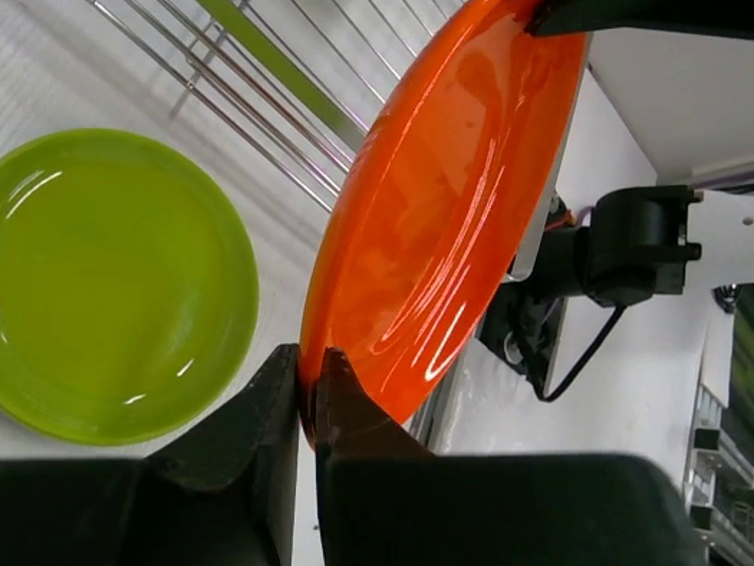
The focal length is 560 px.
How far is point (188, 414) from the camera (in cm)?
28.5
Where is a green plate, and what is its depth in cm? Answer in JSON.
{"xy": [101, 282], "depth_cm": 27.9}
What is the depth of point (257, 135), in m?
0.361
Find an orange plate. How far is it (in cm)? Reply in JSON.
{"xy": [443, 188], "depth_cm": 18.1}
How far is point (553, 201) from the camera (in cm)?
57.2
